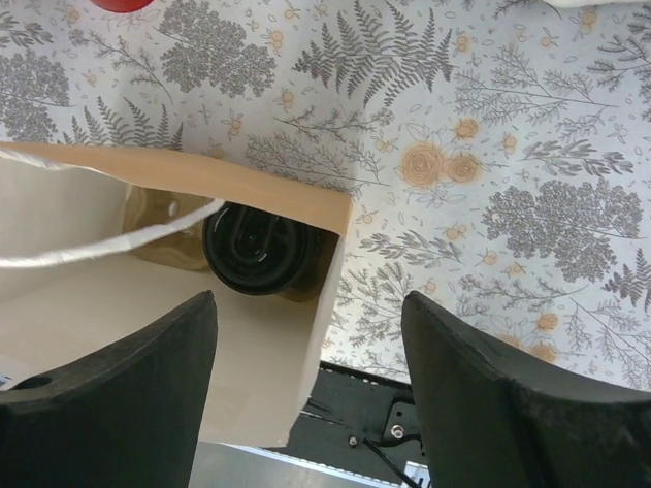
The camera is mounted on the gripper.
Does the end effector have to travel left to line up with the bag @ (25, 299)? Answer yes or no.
Yes
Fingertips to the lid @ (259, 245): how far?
Approx. 19.8 centimetres
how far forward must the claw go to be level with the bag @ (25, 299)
Approx. 8.2 centimetres
